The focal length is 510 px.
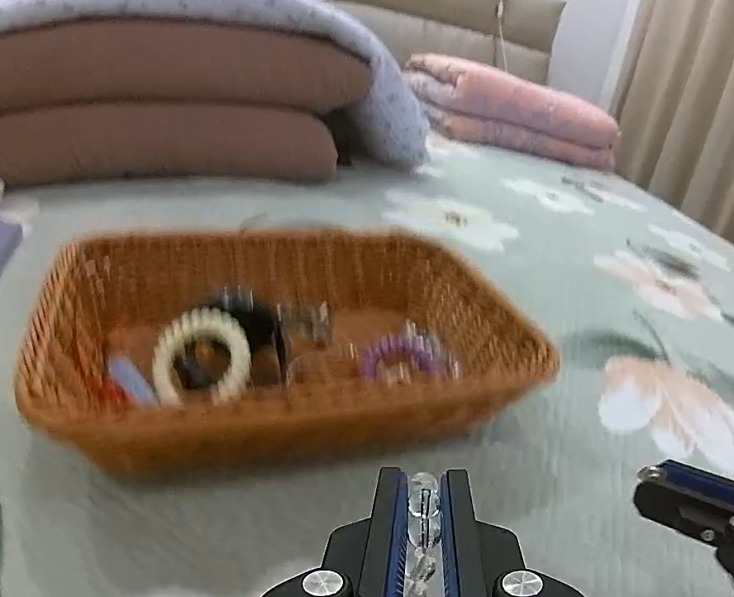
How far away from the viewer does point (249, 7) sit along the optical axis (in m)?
0.59

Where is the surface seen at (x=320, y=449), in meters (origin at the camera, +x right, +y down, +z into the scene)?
(-0.025, 0.078, 0.259)

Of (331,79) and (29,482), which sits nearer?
(29,482)

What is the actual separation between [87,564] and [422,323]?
0.932 ft

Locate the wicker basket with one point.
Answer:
[239, 436]

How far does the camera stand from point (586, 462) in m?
0.29

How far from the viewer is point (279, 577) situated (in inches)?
7.81

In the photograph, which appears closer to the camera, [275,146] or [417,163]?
[275,146]

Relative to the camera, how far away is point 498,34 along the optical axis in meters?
1.77

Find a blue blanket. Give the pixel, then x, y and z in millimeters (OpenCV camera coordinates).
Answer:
[169, 2], at (-262, -382, 544)

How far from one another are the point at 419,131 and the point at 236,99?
309mm

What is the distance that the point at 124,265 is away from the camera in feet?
1.06

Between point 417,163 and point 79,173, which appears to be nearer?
point 79,173

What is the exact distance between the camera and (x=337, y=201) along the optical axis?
66.2 cm

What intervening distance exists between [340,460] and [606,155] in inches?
61.19

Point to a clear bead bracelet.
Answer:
(421, 513)

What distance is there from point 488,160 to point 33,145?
3.101ft

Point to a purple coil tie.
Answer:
(405,348)

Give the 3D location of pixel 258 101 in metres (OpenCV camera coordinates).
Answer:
(-0.154, -0.273, 0.661)

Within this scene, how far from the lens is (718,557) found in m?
0.14

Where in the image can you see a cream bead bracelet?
(202,359)

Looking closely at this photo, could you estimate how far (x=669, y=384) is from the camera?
396 millimetres
